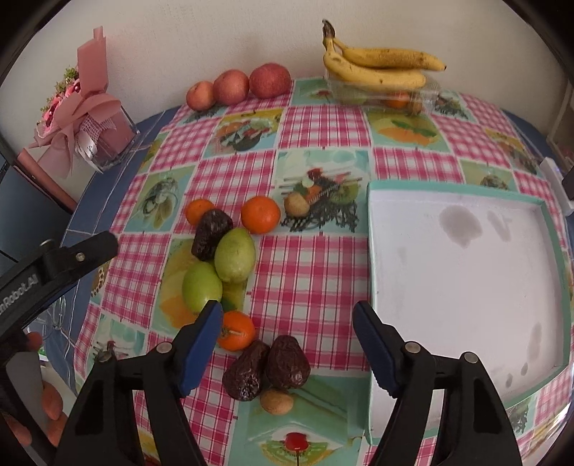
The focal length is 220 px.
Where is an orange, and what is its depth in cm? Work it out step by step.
Location: (260, 212)
Endpoints: (247, 200), (273, 228)
Size in the image = √((273 - 247)² + (228 - 200)²) = 38 px
Actual size ≈ 3.7 cm
Depth = focal length × actual size / size in the image = 220 × 3.7 / 38 = 21.4 cm
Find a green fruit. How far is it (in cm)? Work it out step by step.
Location: (236, 248)
Endpoints: (234, 228), (234, 283)
Size in the image = 283 - 228 = 55 px
Actual size ≈ 5.0 cm
Depth = focal length × actual size / size in the image = 220 × 5.0 / 55 = 20.0 cm
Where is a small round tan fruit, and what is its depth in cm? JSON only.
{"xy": [276, 402], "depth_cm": 14.0}
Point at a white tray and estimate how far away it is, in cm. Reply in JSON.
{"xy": [467, 262], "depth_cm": 16.6}
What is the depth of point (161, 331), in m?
0.20
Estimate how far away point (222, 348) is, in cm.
18.7
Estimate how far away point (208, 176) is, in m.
0.28
